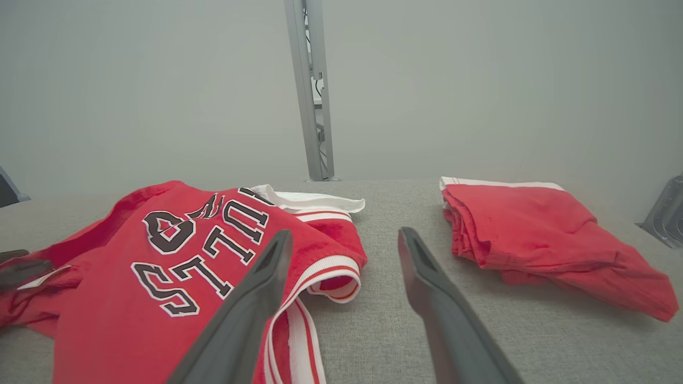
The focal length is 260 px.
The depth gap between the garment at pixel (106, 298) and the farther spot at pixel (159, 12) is 0.351 m.
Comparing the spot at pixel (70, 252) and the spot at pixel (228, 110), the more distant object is the spot at pixel (228, 110).
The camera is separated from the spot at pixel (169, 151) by 0.704 m.
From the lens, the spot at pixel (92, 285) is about 0.198 m away.
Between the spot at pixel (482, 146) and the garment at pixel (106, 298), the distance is 0.744 m.
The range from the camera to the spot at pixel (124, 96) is 0.631 m.
